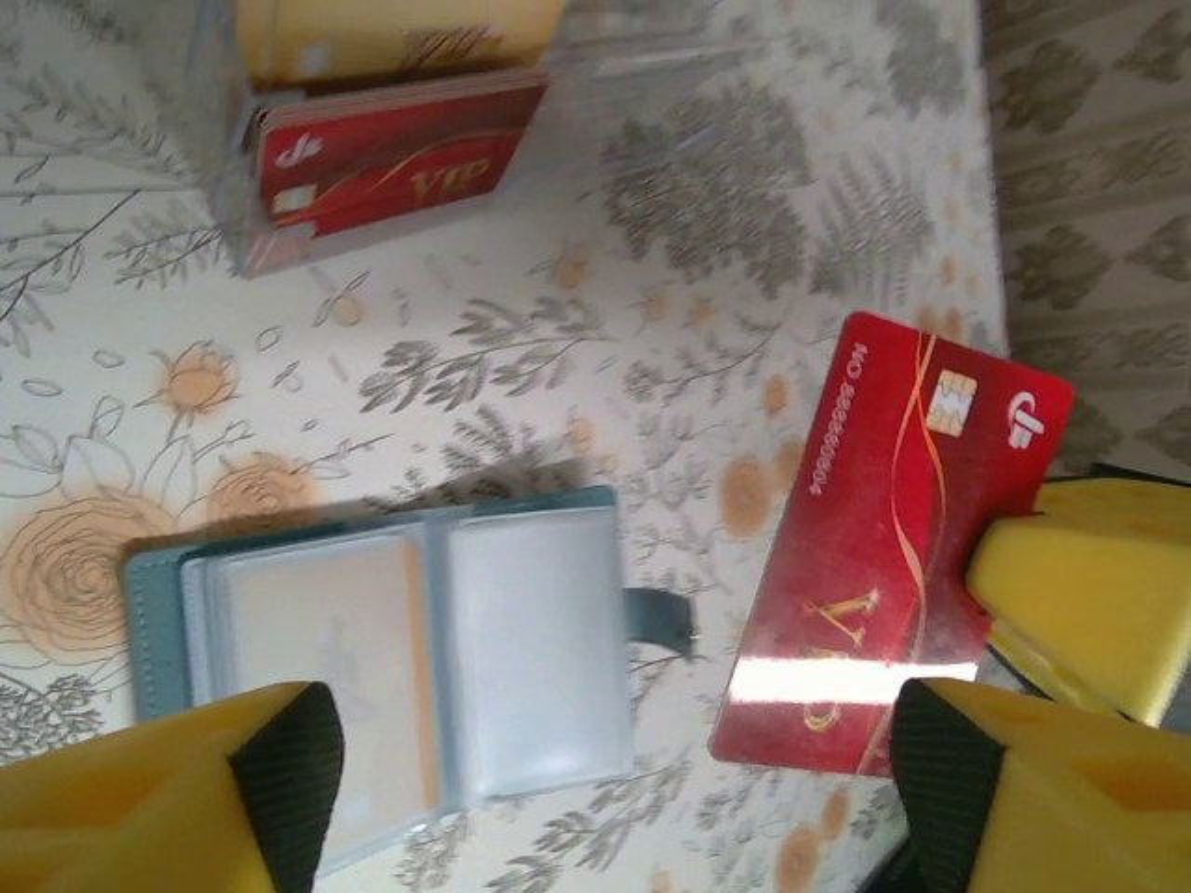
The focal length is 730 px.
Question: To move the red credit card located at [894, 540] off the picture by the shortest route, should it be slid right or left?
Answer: right

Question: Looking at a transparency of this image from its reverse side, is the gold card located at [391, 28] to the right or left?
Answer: right

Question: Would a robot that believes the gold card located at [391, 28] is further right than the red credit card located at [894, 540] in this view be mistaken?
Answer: yes

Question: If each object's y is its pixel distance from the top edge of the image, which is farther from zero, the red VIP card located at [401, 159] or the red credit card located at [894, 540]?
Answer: the red credit card

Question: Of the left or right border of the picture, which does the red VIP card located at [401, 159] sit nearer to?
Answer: left

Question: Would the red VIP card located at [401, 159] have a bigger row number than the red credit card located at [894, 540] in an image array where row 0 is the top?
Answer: no

